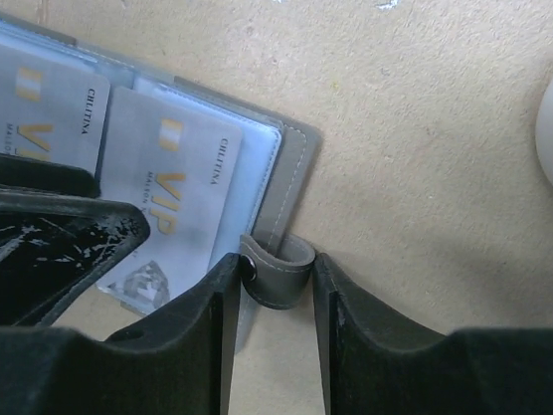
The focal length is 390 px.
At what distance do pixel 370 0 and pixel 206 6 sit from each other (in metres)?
0.058

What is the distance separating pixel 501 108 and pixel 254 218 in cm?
9.4

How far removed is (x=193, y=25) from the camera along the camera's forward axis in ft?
0.476

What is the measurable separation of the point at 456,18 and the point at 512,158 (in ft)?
0.159

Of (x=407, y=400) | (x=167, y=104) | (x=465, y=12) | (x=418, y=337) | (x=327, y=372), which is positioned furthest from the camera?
(x=167, y=104)

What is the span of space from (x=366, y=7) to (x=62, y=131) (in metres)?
0.124

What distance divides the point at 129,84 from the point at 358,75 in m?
0.087

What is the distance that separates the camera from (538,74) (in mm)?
120

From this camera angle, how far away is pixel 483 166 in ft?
0.426

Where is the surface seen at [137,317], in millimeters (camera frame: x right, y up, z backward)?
(-66, -52, -183)

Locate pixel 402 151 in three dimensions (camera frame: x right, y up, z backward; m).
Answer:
(0.044, 0.019, -0.136)

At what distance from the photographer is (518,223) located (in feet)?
0.429

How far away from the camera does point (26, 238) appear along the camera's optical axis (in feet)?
0.330

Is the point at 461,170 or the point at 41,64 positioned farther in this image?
the point at 41,64

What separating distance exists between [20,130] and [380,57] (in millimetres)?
143

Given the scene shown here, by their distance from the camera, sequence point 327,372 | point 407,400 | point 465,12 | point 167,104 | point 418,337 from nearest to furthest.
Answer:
point 407,400 → point 418,337 → point 327,372 → point 465,12 → point 167,104

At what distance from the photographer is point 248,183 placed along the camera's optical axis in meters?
0.150

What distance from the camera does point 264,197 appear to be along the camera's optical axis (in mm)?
152

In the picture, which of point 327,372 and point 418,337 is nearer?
point 418,337

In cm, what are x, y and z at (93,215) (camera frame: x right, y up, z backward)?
(-5.2, -0.2, -11.1)

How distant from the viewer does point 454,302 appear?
0.467 ft

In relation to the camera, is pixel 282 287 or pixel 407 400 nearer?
pixel 407 400

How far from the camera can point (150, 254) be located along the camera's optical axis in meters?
0.165
